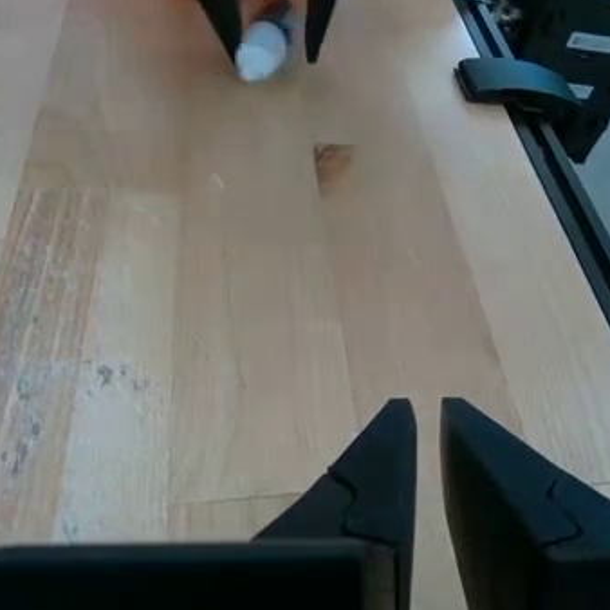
[request] Along the approach direction, how far is the black rail @ (x=601, y=257) past the fingertips in metres?
[reply] 0.116 meters more.
[request] Relative to the gripper's current aim, how far over and up or down is the black rail @ (x=601, y=257) in metres?
[reply] Shift 0.076 meters right and 0.002 meters up.
